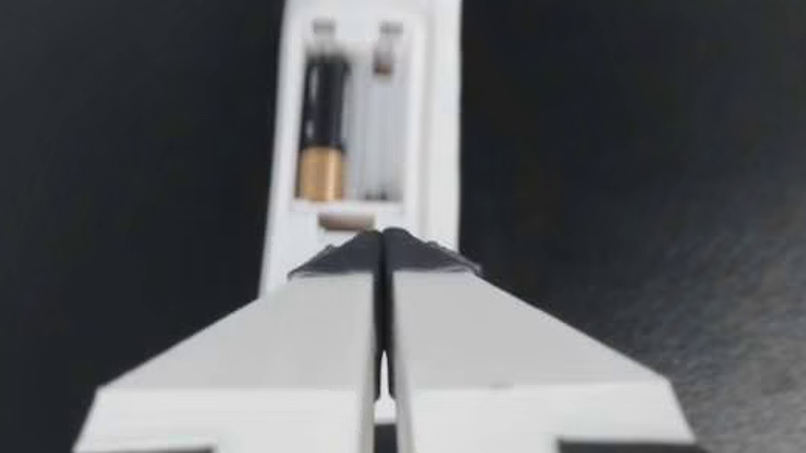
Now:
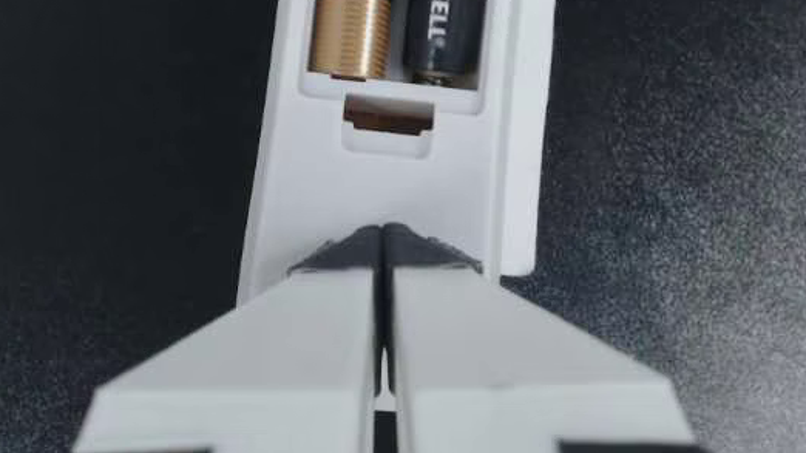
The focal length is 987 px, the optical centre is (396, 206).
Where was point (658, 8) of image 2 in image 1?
[526, 157]
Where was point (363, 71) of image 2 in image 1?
[330, 196]
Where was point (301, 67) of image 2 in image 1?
[290, 196]
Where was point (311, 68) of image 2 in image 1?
[296, 196]
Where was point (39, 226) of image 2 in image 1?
[123, 326]
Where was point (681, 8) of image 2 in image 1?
[541, 156]
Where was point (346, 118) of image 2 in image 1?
[320, 225]
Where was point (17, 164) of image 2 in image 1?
[108, 287]
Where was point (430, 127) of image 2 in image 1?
[373, 230]
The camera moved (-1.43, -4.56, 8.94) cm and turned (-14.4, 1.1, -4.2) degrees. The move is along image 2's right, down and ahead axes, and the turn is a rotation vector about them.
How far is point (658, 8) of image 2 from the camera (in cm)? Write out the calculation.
Match in image 1: (526, 157)
Lens distortion: small
Without the rotation = (526, 157) rotated by (14.4, -1.1, 4.2) degrees = (525, -90)
Disparity in x = 525 - 658 = -133 px
Pixels from centre = 525 - 396 = 129 px
Depth = (focal length · move right - pixels from centre · move ahead) / disparity = (987 · (-1.43) - 129 · 8.94) / (-133) = (-1411.41 - 1153.26) / (-133) = -2564.67 / (-133) = 19.3 cm
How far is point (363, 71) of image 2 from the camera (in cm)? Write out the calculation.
Match in image 1: (330, 196)
Lens distortion: small
Without the rotation = (330, 196) rotated by (14.4, -1.1, 4.2) degrees = (318, -64)
Disparity in y = -64 - 71 = -135 px
Pixels from centre = -64 - 206 = -270 px
Depth = (focal length · move down - pixels from centre · move ahead) / disparity = (987 · (-4.56) - (-270) · 8.94) / (-135) = (-4500.72 - (-2413.8)) / (-135) = -2086.92 / (-135) = 15.5 cm
